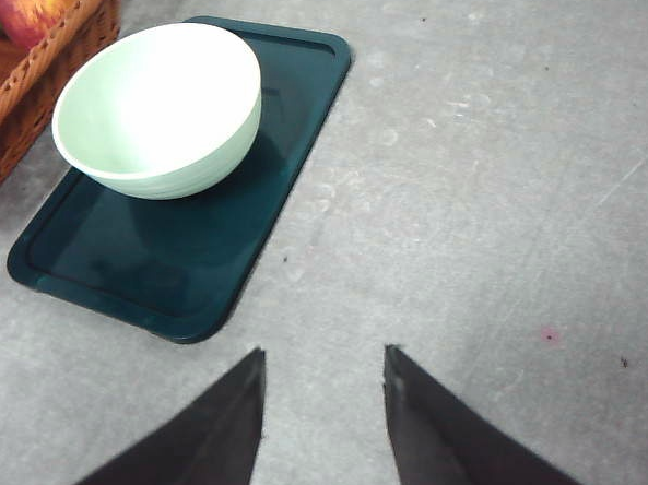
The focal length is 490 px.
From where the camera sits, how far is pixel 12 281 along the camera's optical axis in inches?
13.06

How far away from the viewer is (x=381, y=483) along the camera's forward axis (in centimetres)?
24.5

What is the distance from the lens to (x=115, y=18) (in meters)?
0.431

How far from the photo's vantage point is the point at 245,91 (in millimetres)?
327

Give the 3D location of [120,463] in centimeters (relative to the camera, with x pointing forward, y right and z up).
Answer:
(7.4, -3.1, -3.3)

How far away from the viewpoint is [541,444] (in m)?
0.245

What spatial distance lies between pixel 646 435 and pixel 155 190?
0.289 metres

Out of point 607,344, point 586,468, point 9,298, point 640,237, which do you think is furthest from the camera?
point 9,298

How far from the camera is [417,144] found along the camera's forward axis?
0.346m

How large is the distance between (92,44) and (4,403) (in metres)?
0.286

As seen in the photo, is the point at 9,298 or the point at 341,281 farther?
the point at 9,298

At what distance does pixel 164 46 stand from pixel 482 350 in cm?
28.8

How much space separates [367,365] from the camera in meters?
0.275

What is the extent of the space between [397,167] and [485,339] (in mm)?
129

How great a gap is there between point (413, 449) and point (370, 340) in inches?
7.37

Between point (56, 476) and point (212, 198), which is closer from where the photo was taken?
point (56, 476)

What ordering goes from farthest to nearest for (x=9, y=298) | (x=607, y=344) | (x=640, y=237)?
(x=9, y=298)
(x=640, y=237)
(x=607, y=344)

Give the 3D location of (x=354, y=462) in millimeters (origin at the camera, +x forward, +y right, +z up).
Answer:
(251, 15, -112)

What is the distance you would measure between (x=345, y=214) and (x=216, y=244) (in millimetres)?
86

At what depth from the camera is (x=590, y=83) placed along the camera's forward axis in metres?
0.353

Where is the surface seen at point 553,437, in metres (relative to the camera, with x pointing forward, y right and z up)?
(0.245, 0.113, -0.096)

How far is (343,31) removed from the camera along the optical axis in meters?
0.414
